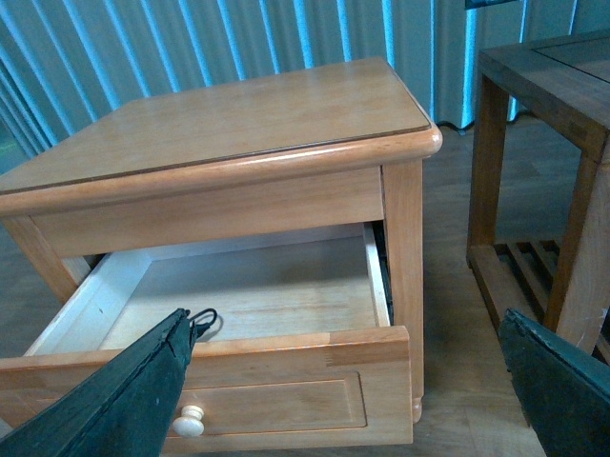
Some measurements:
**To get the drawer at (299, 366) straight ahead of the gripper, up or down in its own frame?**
Move the gripper down.

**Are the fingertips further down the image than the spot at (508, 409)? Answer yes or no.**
No.

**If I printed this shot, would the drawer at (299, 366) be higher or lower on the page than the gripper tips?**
The drawer at (299, 366) is lower in the shot.

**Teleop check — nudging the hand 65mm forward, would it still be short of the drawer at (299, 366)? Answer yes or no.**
Yes.

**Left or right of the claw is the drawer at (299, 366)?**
Left, that's it.

